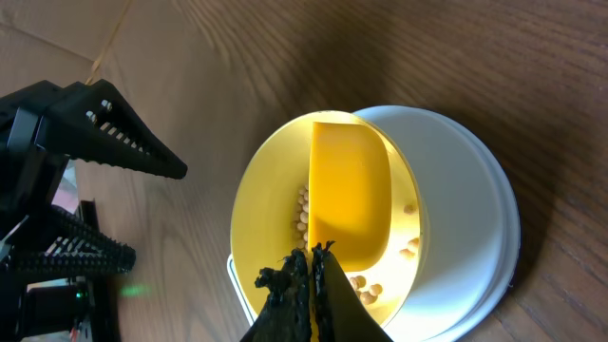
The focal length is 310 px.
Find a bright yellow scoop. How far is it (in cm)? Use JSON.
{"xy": [349, 195], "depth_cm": 11.5}
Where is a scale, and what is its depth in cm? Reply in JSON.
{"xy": [471, 228], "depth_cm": 15.0}
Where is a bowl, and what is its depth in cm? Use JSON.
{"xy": [262, 232], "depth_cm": 19.8}
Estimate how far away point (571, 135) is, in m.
0.164
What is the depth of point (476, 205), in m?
0.151
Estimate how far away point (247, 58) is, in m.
0.367
